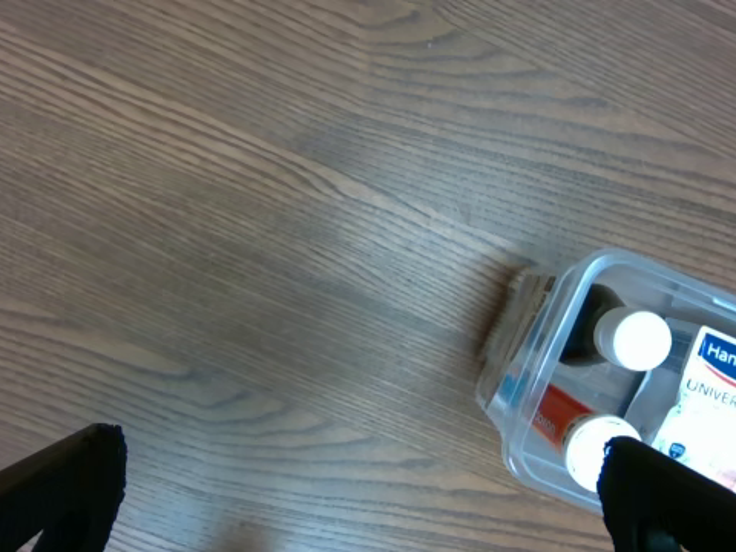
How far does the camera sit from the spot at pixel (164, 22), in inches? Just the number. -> 12.7
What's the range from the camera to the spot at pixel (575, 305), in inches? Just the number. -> 10.2
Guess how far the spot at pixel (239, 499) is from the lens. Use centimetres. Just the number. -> 34.6
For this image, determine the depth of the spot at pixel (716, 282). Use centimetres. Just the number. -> 36.9
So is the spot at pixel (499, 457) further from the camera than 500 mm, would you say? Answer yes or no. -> no
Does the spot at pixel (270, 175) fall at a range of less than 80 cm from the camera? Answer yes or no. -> yes
